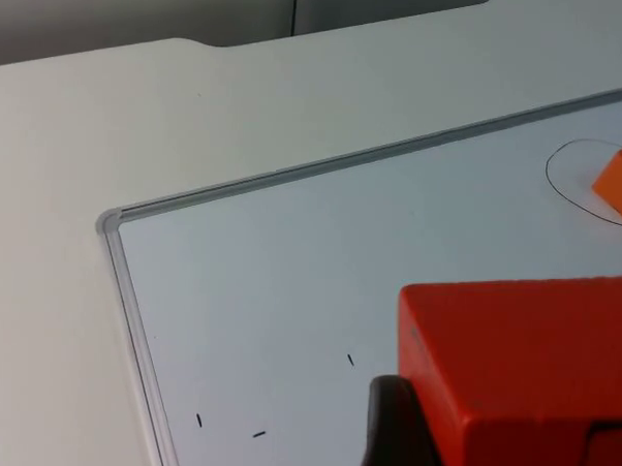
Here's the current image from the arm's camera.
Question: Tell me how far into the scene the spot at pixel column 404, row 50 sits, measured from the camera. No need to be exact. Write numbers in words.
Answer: seventy-four centimetres

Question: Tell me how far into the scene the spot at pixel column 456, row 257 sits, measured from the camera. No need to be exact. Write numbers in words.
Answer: fifty-six centimetres

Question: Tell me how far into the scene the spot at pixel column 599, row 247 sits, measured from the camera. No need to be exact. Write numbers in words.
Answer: fifty-eight centimetres

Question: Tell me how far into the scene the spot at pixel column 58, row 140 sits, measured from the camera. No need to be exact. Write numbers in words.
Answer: sixty-one centimetres

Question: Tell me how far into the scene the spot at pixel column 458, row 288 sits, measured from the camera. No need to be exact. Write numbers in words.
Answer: twelve centimetres

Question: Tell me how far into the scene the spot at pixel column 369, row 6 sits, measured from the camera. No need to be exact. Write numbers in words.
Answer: eighty-two centimetres

